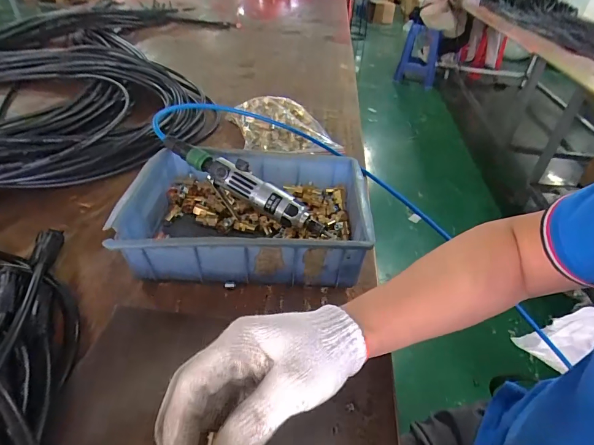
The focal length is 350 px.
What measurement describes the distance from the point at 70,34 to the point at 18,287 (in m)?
1.15

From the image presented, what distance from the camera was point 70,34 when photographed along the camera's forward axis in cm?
120.9

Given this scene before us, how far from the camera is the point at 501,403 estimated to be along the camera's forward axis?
1.501 feet

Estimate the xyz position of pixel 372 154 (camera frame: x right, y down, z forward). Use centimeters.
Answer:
(50.8, -45.5, 233.3)

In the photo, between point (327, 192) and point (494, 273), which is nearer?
point (494, 273)

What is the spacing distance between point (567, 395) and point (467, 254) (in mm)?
154

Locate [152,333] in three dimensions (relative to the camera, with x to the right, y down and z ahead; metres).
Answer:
(-0.146, 0.113, 0.374)

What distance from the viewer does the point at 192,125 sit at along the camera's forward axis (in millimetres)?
771

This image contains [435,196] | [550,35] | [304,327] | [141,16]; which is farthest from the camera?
[550,35]

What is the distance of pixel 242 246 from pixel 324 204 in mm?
191

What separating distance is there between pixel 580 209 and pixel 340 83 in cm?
93.2

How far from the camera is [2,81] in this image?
2.942 feet

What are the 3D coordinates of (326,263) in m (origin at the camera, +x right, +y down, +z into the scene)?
(0.037, 0.049, 0.423)

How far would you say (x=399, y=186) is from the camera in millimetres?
2137

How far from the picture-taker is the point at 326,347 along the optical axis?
9.91 inches

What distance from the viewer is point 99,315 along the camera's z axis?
408 millimetres

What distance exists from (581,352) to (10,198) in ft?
3.96

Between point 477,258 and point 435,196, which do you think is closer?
point 477,258

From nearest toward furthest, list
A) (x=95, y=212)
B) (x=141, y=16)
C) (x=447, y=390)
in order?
1. (x=95, y=212)
2. (x=447, y=390)
3. (x=141, y=16)

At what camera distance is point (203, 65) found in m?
1.35

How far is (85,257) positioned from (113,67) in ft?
1.96

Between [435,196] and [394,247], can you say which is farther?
[435,196]

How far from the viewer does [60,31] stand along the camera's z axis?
120.4cm
